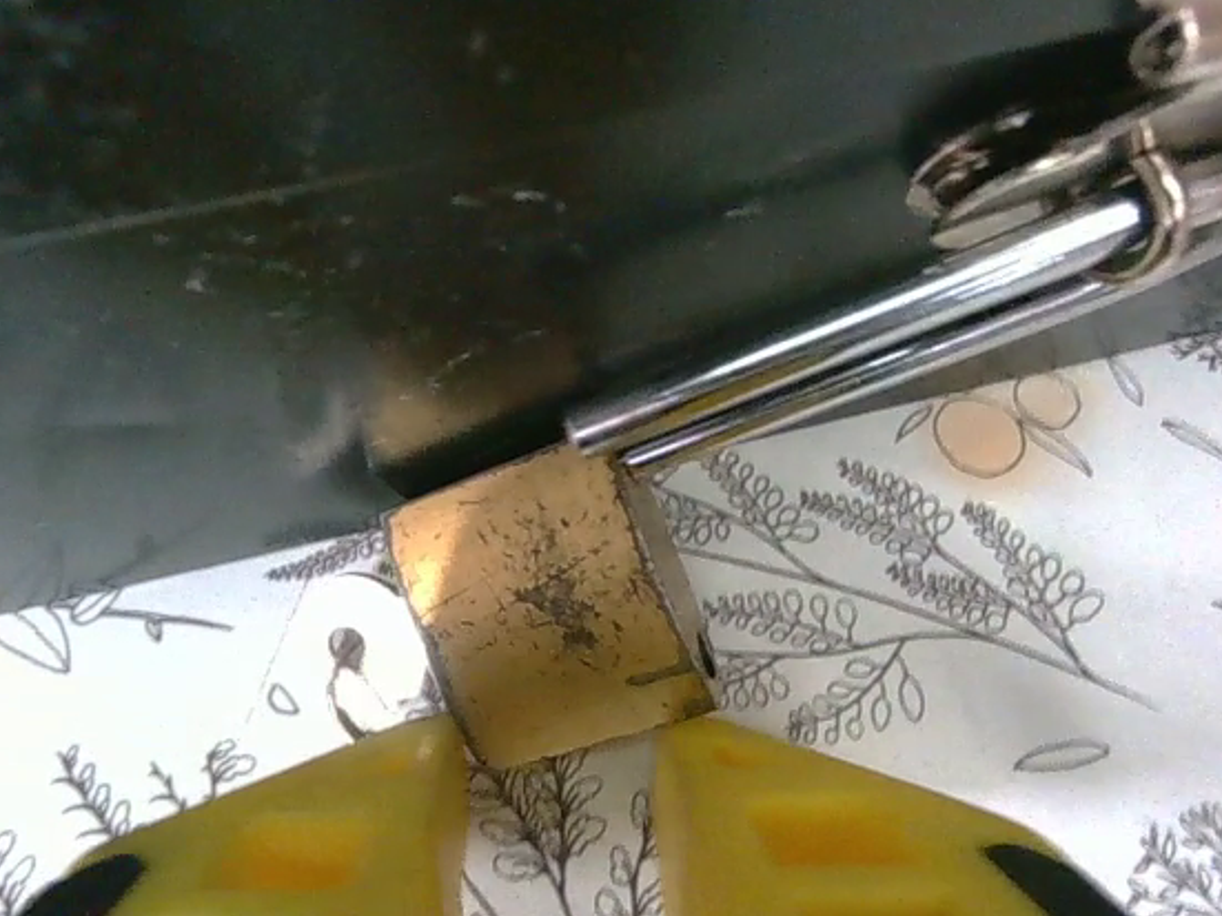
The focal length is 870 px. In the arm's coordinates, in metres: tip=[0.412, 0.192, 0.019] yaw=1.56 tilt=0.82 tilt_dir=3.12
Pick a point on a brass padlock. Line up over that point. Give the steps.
Brass padlock: pixel (544, 606)
Spot straight below the gripper: (558, 757)
Gap right in the image ≈ -0.002 m
Gap up in the image ≈ 0.013 m
Image right, in the arm's axes = (cos(yaw), sin(yaw)) = (cos(1.56), sin(1.56)) = (0.011, 1.000)
Image up, in the arm's axes = (-sin(yaw), cos(yaw)) = (-1.000, 0.011)
Move = gap right × image right + gap up × image up = -0.002 × (0.011, 1.000) + 0.013 × (-1.000, 0.011) = (-0.013, -0.002) m
New position = tip + move = (0.412, 0.192) + (-0.013, -0.002) = (0.399, 0.190) m
Distance to move = √((-0.013)² + (-0.002)²) = 0.013 m
Lined up before the move (within 0.02 m)? 0.013 < 0.02, so yes
